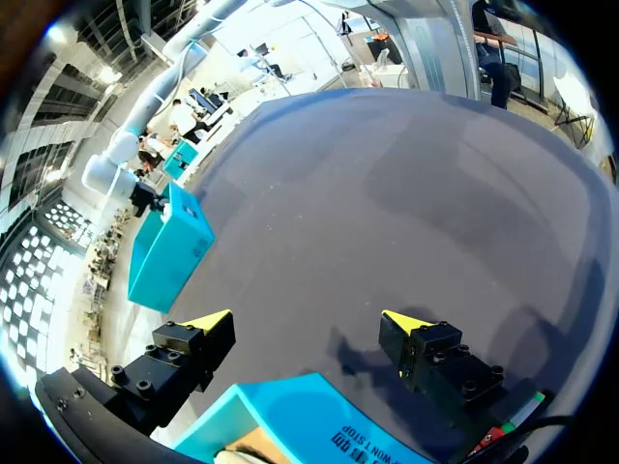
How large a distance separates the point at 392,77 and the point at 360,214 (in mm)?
2317

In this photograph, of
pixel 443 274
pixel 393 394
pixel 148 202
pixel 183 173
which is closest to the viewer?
pixel 393 394

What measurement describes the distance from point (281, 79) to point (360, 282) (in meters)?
4.18

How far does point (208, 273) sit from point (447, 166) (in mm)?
543

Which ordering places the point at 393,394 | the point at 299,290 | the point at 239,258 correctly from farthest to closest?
the point at 239,258 → the point at 299,290 → the point at 393,394

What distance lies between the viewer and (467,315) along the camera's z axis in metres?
0.17

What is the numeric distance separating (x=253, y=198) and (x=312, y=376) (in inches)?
16.14

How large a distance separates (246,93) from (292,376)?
229.67 inches

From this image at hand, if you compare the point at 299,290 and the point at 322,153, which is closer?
the point at 299,290

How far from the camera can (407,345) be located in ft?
0.24

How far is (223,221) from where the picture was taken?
1.687 ft

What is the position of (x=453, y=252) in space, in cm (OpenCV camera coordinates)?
(18.6, 2.0, 21.3)

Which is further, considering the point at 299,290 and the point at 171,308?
the point at 171,308

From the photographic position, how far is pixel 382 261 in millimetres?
261

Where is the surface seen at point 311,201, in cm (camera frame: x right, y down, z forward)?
(0.8, -6.6, 38.0)

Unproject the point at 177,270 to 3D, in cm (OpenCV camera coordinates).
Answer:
(-34.3, 8.8, 45.6)

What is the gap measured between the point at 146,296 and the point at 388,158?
671 mm

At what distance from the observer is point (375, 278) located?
10.01 inches

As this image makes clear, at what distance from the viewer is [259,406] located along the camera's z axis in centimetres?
11.4

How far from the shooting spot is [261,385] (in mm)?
143

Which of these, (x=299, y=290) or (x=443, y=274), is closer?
(x=443, y=274)

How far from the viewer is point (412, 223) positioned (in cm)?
26.1

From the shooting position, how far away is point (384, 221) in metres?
0.29
